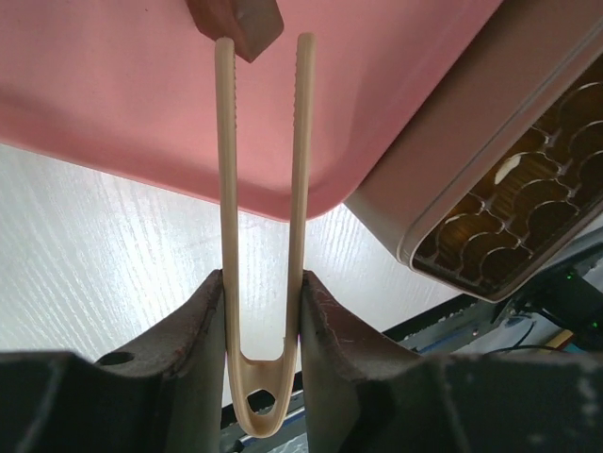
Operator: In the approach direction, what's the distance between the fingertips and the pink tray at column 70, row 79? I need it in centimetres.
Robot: 4.0 cm
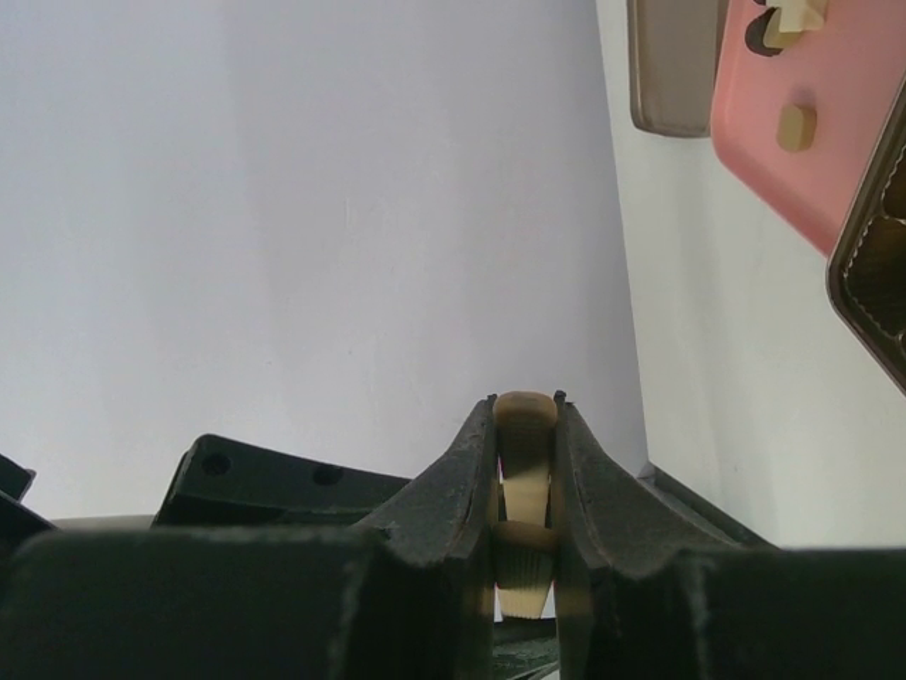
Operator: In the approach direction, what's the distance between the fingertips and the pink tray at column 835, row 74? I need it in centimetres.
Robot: 25.3 cm
